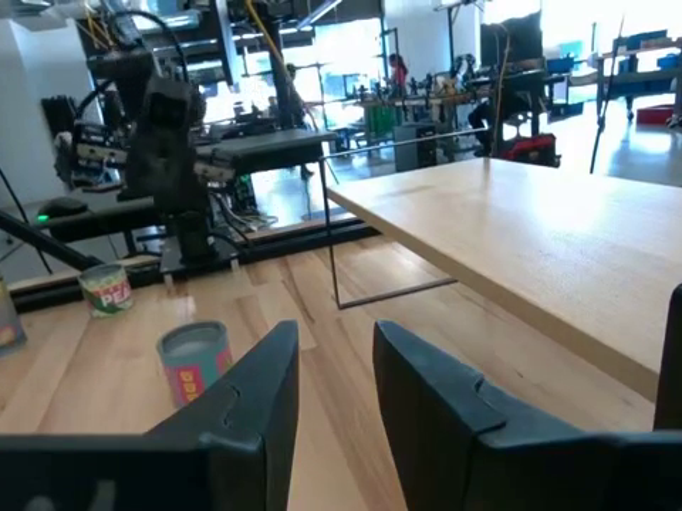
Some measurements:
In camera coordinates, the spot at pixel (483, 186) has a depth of 42.8 centimetres.
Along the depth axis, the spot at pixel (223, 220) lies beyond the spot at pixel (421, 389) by 71.3 centimetres.
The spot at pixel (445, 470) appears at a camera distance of 6.9 centimetres.
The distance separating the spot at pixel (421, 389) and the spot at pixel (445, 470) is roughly 1.3 centimetres.
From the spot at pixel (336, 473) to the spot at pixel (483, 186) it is 27.2 centimetres.
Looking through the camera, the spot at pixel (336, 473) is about 32.3 centimetres away.
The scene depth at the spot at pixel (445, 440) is 6.8 centimetres.
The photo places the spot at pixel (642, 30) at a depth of 439.2 centimetres.
